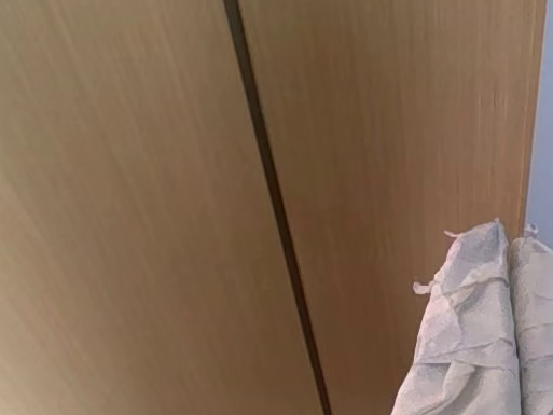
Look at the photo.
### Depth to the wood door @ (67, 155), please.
approx. 0.468 m

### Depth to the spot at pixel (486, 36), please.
approx. 0.346 m

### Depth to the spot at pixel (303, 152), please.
approx. 0.422 m

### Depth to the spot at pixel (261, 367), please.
approx. 0.577 m

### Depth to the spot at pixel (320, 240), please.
approx. 0.467 m

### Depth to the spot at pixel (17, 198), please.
approx. 0.506 m

